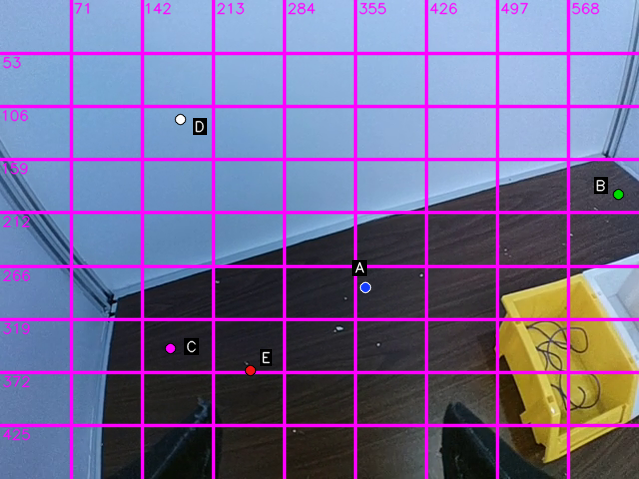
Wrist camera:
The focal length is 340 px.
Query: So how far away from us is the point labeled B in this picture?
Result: 0.508m from the camera.
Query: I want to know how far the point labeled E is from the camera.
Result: Roughly 0.396m from the viewpoint.
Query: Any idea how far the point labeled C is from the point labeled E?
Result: They're about 0.134m apart.
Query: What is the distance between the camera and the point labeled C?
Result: About 0.433m from the camera.
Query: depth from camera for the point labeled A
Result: 0.462m.
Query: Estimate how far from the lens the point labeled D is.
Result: About 0.391m from the camera.
